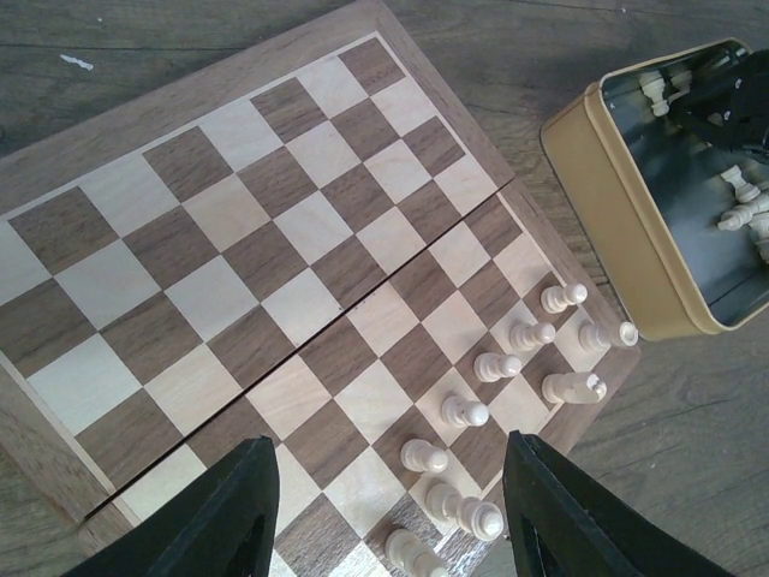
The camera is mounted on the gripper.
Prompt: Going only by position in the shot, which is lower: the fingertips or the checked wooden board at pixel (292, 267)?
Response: In the shot, the fingertips appear lower than the checked wooden board at pixel (292, 267).

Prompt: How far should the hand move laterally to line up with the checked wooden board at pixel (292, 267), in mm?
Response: Roughly 49 millimeters left.

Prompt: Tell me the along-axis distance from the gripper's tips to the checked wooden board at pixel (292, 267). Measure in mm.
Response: 146 millimeters along the approach axis.

